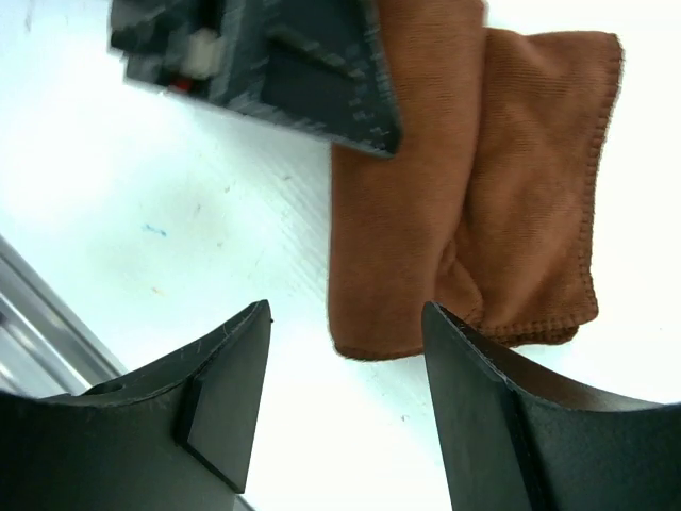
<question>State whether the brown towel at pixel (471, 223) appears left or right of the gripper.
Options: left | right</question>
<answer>right</answer>
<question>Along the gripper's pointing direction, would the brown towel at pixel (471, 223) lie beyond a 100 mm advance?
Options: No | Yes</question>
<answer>No</answer>
